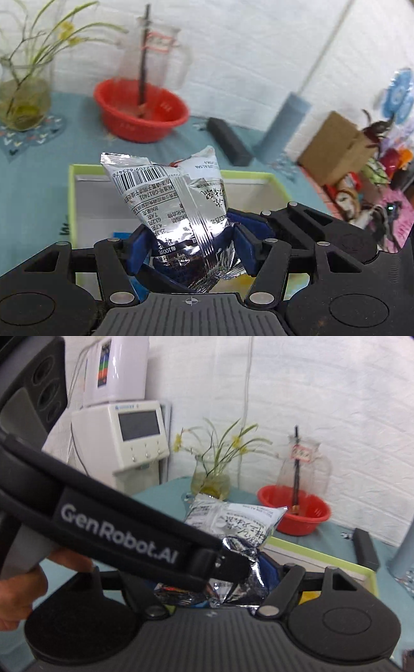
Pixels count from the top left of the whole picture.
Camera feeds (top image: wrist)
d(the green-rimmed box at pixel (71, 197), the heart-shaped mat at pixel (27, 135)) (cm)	24.1
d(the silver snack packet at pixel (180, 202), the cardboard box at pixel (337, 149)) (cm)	81.5
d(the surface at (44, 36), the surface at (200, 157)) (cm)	35.3
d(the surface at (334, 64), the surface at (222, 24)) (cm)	42.2
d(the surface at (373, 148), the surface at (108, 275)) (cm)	95.5
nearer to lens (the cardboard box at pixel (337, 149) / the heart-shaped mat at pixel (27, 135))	heart-shaped mat
